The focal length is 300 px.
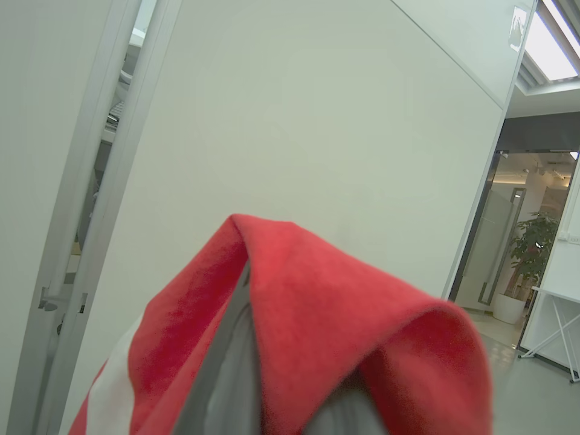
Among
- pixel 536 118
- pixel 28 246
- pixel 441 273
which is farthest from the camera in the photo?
pixel 536 118

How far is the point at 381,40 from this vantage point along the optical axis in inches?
26.73

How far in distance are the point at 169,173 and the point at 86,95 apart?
166 mm

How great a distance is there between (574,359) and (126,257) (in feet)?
12.553

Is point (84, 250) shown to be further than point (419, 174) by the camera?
No

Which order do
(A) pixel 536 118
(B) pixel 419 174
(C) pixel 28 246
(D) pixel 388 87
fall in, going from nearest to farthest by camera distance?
(C) pixel 28 246, (D) pixel 388 87, (B) pixel 419 174, (A) pixel 536 118

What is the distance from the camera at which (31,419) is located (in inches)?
17.64

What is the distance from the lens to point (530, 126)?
3763 millimetres

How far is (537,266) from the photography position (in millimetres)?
3777

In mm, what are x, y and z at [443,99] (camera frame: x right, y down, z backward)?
(419, -324, -830)

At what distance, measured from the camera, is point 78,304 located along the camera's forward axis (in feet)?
1.519

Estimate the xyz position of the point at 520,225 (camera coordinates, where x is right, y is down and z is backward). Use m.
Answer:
(2.962, 0.099, -3.926)

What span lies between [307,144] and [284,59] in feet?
0.553

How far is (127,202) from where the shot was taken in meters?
0.476

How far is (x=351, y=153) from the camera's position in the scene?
0.697 meters

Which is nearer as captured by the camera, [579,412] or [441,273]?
[441,273]

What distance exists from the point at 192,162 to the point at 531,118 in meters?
4.673

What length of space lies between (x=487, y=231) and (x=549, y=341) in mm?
1480

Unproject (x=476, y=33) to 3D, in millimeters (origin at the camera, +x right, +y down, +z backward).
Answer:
(538, -529, -860)

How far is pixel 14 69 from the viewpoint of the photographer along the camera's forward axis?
1.207 feet

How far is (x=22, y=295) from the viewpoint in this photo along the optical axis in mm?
418

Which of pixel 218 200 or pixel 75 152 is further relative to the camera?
pixel 218 200

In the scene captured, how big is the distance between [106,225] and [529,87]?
420.8 cm
